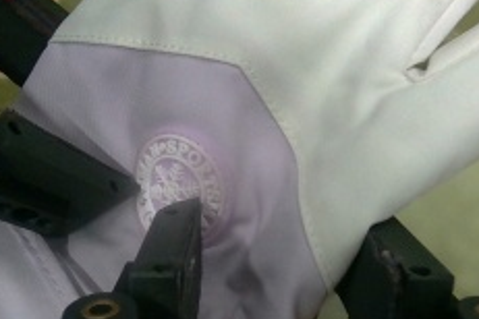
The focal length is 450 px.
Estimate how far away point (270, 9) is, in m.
0.089
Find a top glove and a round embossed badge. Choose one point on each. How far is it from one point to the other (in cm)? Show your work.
Top glove: pixel (266, 88), depth ≈ 9.0 cm
Round embossed badge: pixel (175, 170), depth ≈ 9.8 cm
Difference in the image plane ≈ 2.5 cm
Depth difference = 9.8 - 9.0 = 0.8 cm
Distance = sqrt(difference in the image plane^2 + depth difference^2) = sqrt(2.5^2 + 0.8^2) = 2.6 cm
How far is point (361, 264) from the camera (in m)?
0.083
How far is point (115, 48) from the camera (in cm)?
9.4
